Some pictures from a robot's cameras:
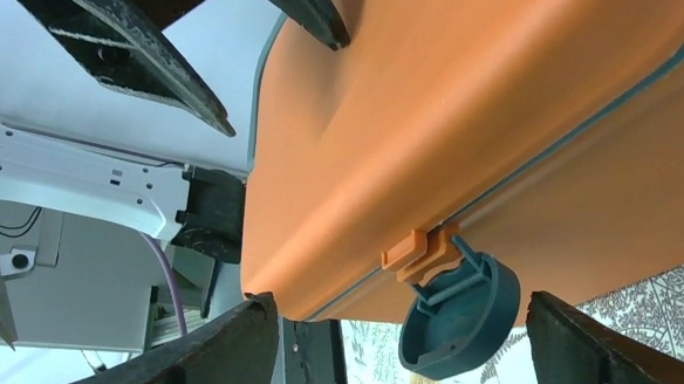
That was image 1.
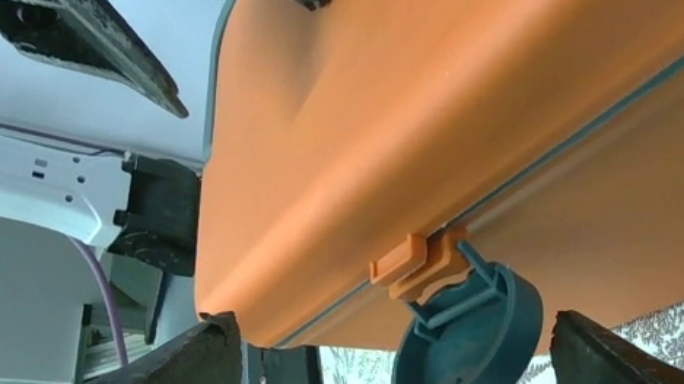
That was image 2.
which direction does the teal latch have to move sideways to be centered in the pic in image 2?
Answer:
Left.
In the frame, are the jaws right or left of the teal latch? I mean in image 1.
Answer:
Left.
